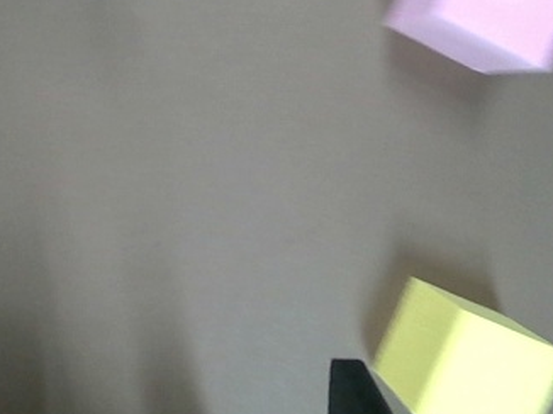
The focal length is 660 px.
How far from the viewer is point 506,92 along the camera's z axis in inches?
15.80

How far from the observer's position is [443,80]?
39.2 cm

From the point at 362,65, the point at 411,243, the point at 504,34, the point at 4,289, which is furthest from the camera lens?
the point at 411,243

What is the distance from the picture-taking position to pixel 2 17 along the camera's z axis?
331 millimetres

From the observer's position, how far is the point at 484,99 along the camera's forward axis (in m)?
0.399

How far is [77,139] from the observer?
351mm

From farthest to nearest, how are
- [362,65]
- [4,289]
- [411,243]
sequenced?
[411,243] > [362,65] > [4,289]

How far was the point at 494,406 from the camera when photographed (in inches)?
14.14

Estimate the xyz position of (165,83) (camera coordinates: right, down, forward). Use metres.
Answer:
(-0.062, -0.068, 0.356)

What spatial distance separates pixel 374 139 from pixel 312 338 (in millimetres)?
121

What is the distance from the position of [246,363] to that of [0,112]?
0.201m

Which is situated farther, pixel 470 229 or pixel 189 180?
pixel 470 229

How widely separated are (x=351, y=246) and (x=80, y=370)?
17.2 cm

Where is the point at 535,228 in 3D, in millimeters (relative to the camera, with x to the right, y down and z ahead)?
(152, 11, 419)

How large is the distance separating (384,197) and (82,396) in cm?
20.8

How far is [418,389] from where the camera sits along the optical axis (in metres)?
0.362

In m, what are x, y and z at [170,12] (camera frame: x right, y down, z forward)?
(-0.058, -0.107, 0.350)

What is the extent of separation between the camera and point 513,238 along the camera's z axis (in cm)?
41.8

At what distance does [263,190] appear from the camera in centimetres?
37.9

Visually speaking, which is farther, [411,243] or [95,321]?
[411,243]

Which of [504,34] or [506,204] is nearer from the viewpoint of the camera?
[504,34]

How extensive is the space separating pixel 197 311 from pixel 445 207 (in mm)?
157

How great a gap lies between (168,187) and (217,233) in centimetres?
3.9
